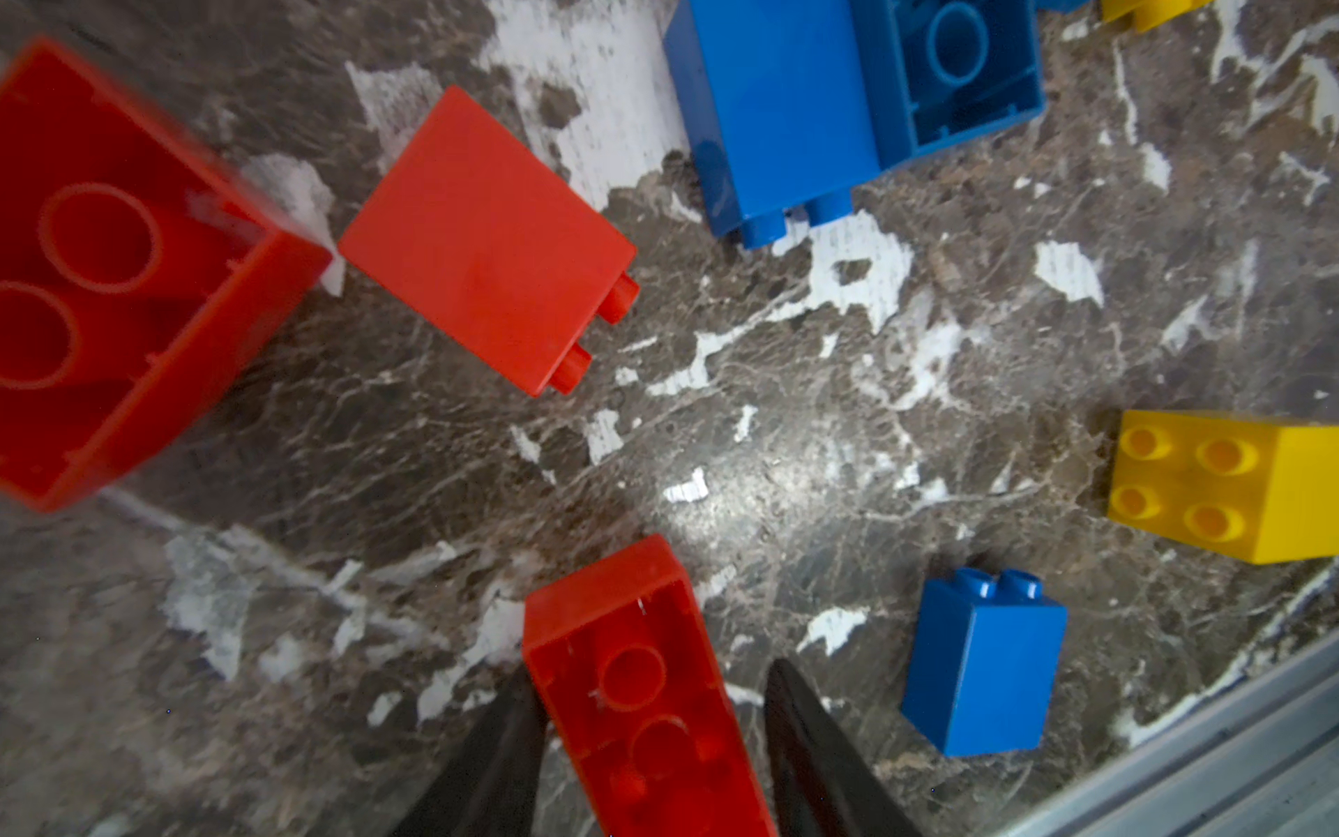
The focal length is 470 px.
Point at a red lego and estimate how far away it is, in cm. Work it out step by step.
Position in the image: (621, 660)
Opposite edges: (562, 739), (722, 683)
Size in the image = sqrt((722 - 562)^2 + (739 - 683)^2) = 170 px
Actual size ≈ 3.2 cm
Distance from the camera = focal length * actual size / size in the image = 470 * 3.2 / 170 = 8.8 cm
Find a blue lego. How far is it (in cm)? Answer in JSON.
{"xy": [992, 629], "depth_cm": 11.8}
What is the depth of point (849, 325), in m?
0.114
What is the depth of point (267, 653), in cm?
9.4
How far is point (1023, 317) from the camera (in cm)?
12.6
